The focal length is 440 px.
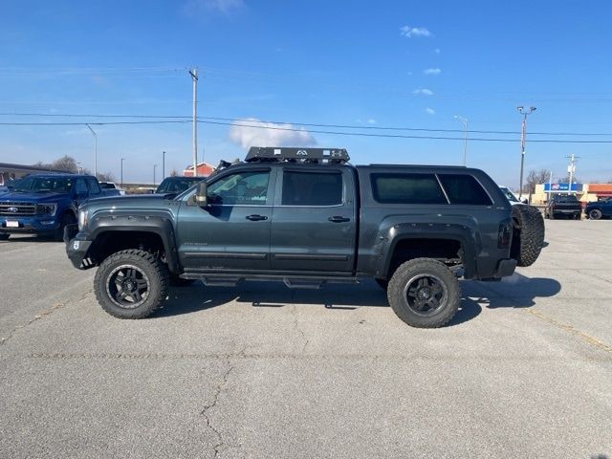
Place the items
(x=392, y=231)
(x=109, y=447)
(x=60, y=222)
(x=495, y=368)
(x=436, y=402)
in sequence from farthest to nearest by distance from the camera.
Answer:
(x=60, y=222)
(x=392, y=231)
(x=495, y=368)
(x=436, y=402)
(x=109, y=447)

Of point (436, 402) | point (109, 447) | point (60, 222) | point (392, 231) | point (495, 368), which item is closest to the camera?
point (109, 447)

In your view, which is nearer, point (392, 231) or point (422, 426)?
point (422, 426)

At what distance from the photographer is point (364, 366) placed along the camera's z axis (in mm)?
4109

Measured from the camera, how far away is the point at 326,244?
5363mm

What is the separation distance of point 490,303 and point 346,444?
4.47m

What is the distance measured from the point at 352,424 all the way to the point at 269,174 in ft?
10.8

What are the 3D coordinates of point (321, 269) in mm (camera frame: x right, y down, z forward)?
(195, 491, 5461)

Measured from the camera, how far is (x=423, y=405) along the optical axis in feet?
11.2

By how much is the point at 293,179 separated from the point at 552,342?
351cm

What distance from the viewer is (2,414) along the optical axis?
3.12 metres

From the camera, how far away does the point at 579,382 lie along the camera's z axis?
386 cm

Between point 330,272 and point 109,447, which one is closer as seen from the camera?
point 109,447

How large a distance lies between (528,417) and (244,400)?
7.01 feet

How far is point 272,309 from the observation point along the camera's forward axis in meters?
5.92

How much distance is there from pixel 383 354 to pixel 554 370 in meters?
1.57

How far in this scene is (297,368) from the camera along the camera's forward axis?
4.04 meters

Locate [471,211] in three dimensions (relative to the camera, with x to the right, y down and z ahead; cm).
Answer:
(200, -21, 532)

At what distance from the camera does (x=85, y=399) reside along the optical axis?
3371mm

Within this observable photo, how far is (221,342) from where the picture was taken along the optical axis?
465cm

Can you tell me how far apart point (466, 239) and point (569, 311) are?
7.52ft

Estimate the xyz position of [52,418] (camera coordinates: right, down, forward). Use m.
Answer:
(-1.78, 1.32, 3.09)
